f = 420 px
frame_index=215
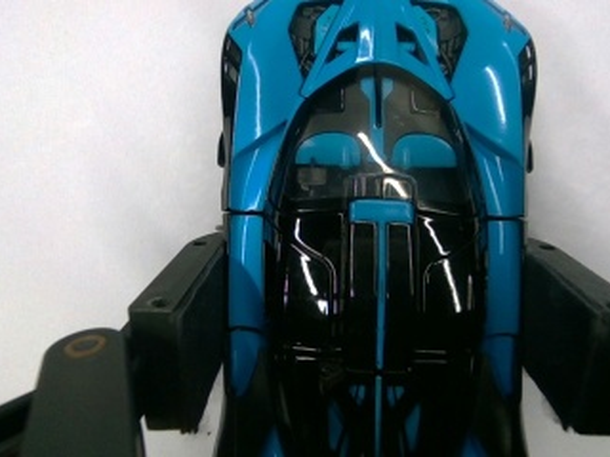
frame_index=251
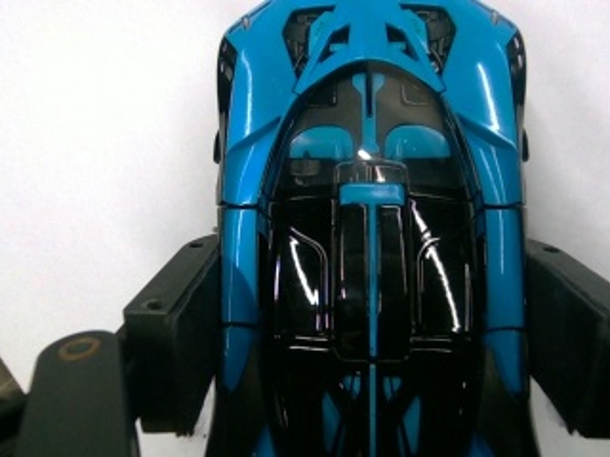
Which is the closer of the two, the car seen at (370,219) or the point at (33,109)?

the car seen at (370,219)

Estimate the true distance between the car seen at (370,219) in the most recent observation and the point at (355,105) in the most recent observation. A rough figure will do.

2 cm

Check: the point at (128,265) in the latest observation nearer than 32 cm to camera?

yes

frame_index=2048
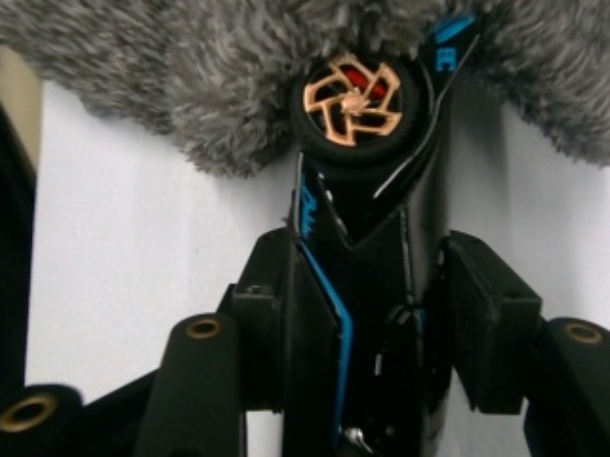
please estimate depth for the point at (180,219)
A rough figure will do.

14 cm

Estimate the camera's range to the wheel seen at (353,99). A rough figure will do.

6 cm

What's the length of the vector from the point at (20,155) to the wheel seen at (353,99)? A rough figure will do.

24 cm

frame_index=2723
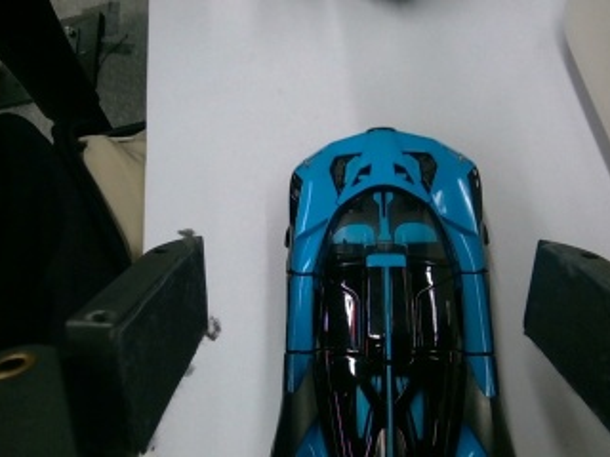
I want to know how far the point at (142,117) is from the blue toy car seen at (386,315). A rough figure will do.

112 cm

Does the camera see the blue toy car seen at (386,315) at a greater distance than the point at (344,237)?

no

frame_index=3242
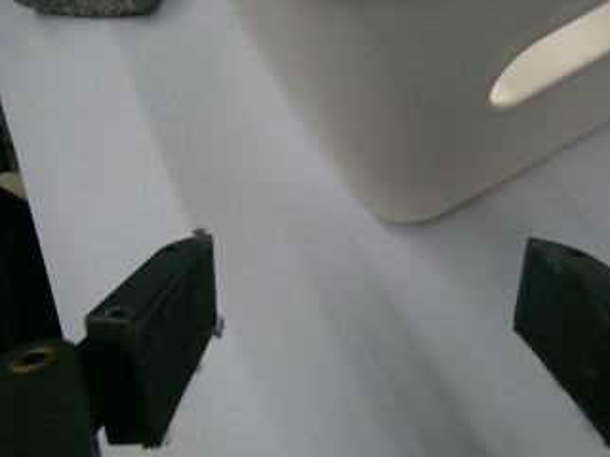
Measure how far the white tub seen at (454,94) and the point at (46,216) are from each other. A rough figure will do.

27 cm

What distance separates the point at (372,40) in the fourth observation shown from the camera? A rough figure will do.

20 cm

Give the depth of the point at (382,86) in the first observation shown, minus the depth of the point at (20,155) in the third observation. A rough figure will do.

-16 cm

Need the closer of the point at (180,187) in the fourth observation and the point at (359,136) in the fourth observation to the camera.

the point at (359,136) in the fourth observation

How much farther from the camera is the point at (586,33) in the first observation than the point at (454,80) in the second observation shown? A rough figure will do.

5 cm

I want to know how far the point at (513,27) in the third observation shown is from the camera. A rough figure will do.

7 cm

